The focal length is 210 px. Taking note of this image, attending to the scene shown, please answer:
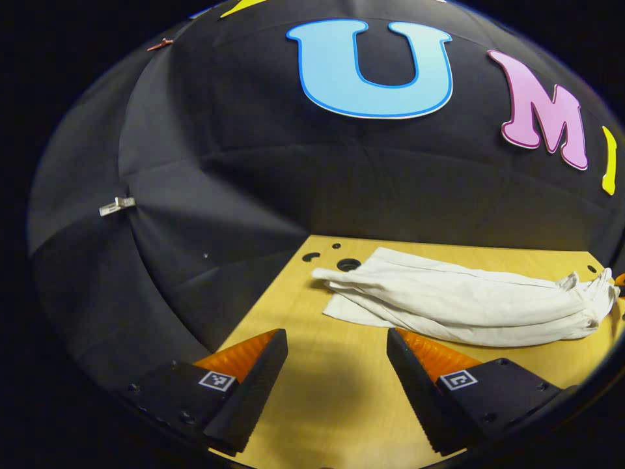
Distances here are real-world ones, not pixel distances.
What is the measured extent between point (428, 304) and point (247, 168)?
508 mm

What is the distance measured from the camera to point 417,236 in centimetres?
47.1

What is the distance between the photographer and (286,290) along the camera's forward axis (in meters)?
0.387

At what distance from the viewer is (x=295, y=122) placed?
371 mm

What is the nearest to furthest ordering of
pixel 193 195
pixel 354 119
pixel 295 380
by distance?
pixel 295 380, pixel 354 119, pixel 193 195

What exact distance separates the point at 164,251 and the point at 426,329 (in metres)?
0.666

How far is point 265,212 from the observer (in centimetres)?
54.5

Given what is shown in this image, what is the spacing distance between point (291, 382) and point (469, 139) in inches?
21.18

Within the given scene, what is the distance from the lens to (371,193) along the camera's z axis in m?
0.437

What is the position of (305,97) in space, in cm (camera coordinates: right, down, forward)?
(-2.4, -30.5, 32.7)

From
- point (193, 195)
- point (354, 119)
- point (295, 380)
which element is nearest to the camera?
point (295, 380)

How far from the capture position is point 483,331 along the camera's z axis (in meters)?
0.203

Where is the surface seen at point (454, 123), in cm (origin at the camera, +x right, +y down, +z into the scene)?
(25.4, -24.0, 26.6)

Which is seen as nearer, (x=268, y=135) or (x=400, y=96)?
(x=400, y=96)

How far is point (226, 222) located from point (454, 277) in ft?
1.898

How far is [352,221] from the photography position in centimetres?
50.6

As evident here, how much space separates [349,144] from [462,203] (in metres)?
0.285

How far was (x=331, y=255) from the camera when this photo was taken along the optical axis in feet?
1.599

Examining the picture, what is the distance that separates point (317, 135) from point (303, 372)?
46.1 cm

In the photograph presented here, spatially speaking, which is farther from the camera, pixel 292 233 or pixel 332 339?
pixel 292 233

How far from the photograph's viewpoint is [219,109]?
1.253ft

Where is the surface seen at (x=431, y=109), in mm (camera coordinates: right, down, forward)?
(205, -261, 265)
